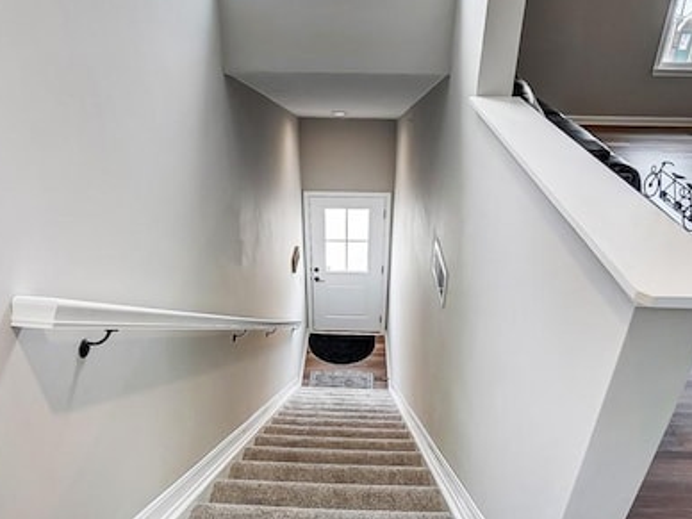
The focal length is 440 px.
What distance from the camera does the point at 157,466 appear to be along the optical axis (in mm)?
1584

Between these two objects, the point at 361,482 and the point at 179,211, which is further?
the point at 361,482

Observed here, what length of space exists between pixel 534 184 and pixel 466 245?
824mm

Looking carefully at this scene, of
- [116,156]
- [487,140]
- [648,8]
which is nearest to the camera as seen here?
[116,156]

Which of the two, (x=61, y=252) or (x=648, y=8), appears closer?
(x=61, y=252)

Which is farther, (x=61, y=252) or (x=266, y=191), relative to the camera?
(x=266, y=191)

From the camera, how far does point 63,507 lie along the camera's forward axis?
1.09 metres

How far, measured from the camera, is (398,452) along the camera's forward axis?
273cm

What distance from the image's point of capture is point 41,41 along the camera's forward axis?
2.99 ft

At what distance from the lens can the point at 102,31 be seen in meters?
1.15

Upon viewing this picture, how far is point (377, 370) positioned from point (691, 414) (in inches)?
171

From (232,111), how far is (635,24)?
4.26 meters

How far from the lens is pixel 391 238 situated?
210 inches

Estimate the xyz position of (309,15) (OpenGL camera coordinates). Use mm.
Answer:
(-202, 1362, -2338)

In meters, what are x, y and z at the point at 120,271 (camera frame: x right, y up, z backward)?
(-0.67, -0.03, -1.31)

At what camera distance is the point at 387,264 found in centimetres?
562

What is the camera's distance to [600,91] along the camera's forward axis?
455 cm

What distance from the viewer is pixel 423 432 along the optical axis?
2.87 m

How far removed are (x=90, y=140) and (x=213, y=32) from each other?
1350 mm

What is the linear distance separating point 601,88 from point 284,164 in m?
3.45

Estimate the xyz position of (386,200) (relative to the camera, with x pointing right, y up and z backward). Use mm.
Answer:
(473, 714, -5120)

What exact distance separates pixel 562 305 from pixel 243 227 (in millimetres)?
2297

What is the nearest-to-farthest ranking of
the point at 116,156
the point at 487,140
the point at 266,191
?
the point at 116,156 → the point at 487,140 → the point at 266,191
